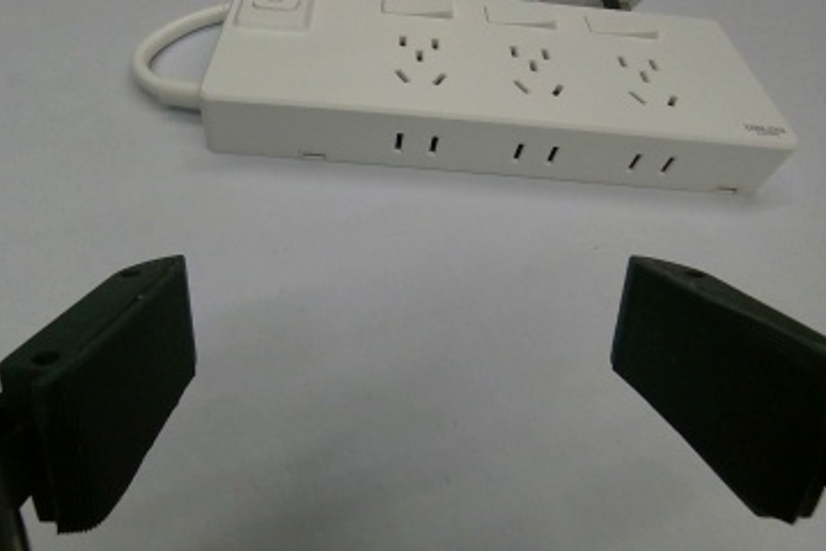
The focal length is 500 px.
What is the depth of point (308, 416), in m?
0.133
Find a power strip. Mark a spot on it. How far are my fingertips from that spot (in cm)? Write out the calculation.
Where the fingertips would meet: pixel (416, 284), depth ≈ 11.2 cm
Power strip: pixel (501, 86), depth ≈ 18.3 cm
Ahead = object depth - fingertip depth = 18.3 - 11.2 = 7.1 cm
Right of the fingertips ≈ 3.8 cm
Down from the fingertips ≈ -7.2 cm
Total distance = sqrt(ahead^2 + right^2 + down^2) = sqrt(7.1^2 + 3.8^2 + (-7.2)^2) = 10.8 cm
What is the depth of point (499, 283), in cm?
16.2
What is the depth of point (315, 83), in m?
0.176
